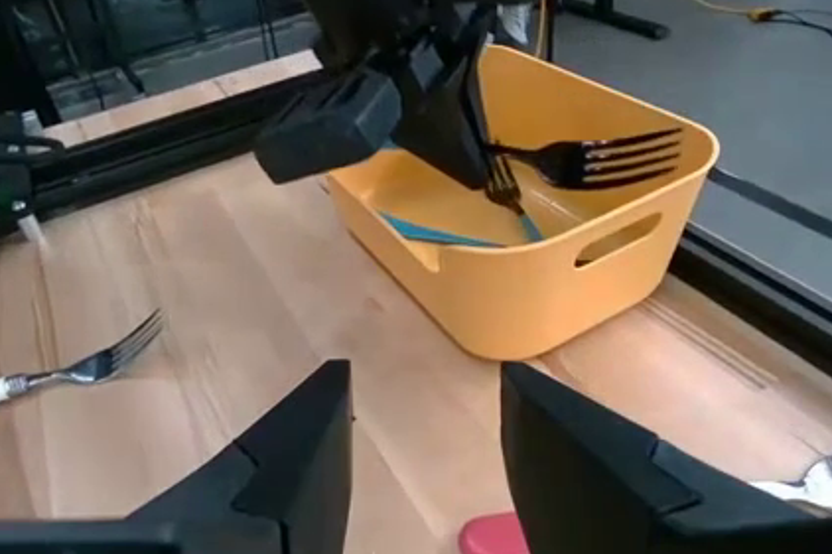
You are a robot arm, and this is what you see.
Prompt: Checking: how far is the fork at (598, 160) from my camera right now, in millimeters? Format: JSON
Response: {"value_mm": 341}

Prompt: lateral offset of the fork at (598, 160) from the gripper fingers, in millimeters? Format: JSON Use signs: + is right.
Response: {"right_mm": 109}

